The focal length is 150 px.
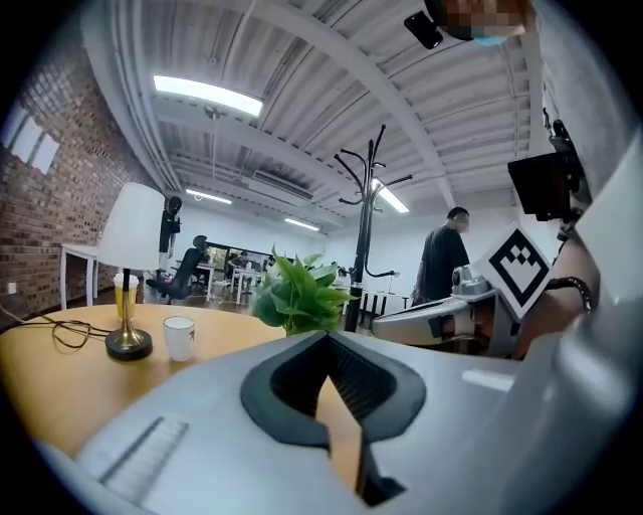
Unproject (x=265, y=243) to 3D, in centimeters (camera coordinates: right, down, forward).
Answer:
(-207.8, -43.8, 496.3)

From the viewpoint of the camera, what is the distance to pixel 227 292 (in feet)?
12.780

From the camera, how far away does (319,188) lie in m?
3.613

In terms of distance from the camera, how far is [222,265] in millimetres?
4693

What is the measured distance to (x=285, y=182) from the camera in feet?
10.191

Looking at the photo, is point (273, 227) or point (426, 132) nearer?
point (426, 132)

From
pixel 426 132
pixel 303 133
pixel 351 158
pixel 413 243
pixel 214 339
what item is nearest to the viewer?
pixel 214 339

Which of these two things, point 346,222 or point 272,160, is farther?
point 346,222

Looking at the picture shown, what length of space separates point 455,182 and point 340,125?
2432mm

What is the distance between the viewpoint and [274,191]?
10.832 ft

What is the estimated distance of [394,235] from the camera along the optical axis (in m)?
3.918

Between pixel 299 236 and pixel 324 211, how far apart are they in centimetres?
118.6

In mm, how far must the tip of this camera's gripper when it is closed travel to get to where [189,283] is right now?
2425

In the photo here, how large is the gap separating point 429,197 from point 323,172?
2554mm

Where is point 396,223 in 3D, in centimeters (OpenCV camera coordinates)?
(189.4, -90.0, 389.8)

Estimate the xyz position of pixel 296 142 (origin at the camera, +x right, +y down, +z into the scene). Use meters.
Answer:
(-0.495, -1.893, 2.147)

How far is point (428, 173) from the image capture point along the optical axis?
7.553 feet

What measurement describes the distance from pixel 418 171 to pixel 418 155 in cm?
43.6

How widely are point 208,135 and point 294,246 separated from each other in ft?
12.224

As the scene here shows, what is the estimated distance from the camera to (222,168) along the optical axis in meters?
2.643

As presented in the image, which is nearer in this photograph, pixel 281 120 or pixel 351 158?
pixel 281 120

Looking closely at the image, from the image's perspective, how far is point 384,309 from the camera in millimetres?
3240

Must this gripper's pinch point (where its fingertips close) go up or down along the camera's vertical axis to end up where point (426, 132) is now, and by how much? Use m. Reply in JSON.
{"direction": "up", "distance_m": 1.751}

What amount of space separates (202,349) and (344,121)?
100.47 inches

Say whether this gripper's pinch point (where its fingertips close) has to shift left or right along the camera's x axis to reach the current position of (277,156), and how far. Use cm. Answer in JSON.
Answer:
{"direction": "left", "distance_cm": 81.6}

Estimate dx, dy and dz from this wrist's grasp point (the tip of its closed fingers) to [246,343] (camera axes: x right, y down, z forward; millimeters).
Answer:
(-273, 234, 320)

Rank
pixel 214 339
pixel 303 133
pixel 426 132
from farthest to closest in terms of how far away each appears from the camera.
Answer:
pixel 303 133 > pixel 426 132 > pixel 214 339
